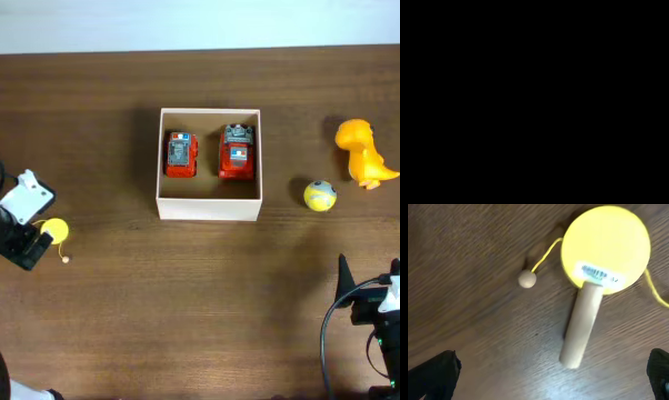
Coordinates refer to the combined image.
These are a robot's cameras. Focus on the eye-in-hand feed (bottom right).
Prompt: What's the approach-axis offset to the yellow rattle drum at <606, 246> from the fingertips (inches)? Answer in a sentence.
Response: Along the tool axis, the yellow rattle drum at <606, 246> sits beyond the tool tip by 1.6 in.

Prompt: Should the jaws be shifted right to match up with the yellow rattle drum at <606, 246>?
Response: Yes

Prompt: How much higher or lower than the tool line is the yellow rattle drum at <606, 246>, as seen by the wrist camera (inches)? Answer in a sentence.
Response: The TCP, moving up or down in the tool frame to center on the yellow rattle drum at <606, 246>, needs to go 1.7 in up.

